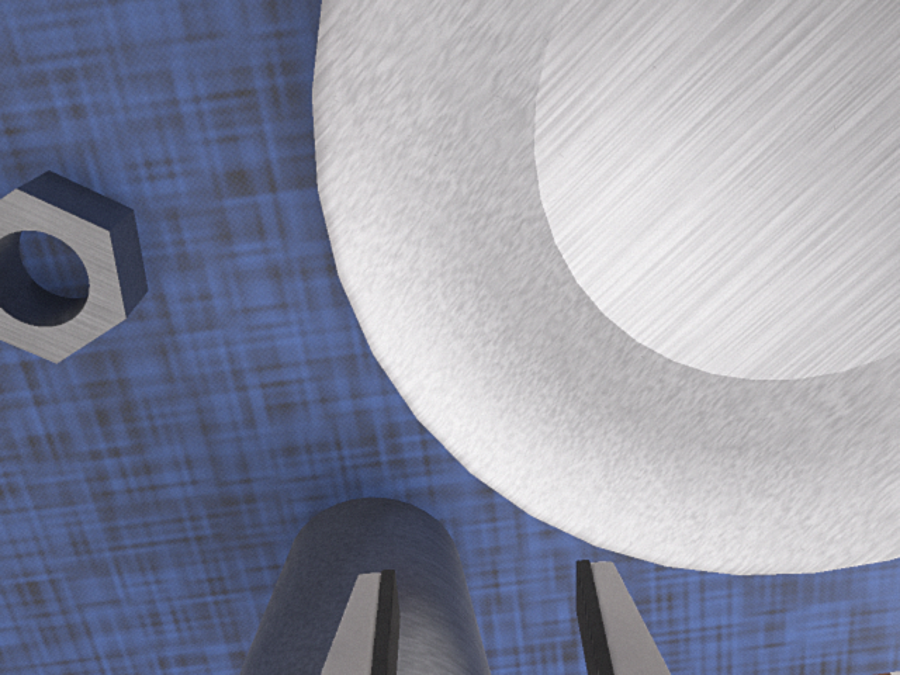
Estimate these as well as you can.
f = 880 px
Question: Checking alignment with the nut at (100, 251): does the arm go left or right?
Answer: Left

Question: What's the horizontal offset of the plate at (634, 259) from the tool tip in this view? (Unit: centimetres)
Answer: 4.4 cm right

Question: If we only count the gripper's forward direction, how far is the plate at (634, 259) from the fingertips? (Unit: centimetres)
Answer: Approx. 12.6 cm

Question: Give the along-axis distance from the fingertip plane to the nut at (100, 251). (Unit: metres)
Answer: Approx. 0.105 m

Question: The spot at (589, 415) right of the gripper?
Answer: Yep

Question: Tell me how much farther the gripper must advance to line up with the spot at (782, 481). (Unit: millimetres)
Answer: Approx. 114 mm

